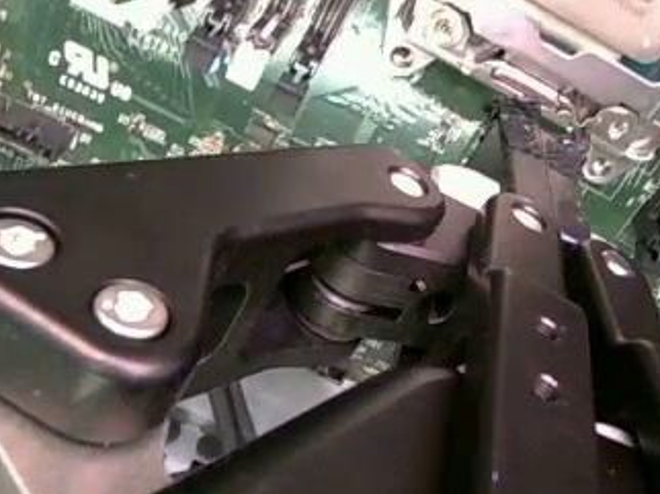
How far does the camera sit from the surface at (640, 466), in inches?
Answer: 3.4
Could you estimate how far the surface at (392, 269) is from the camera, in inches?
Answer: 4.5
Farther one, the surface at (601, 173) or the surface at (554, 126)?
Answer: surface at (601, 173)
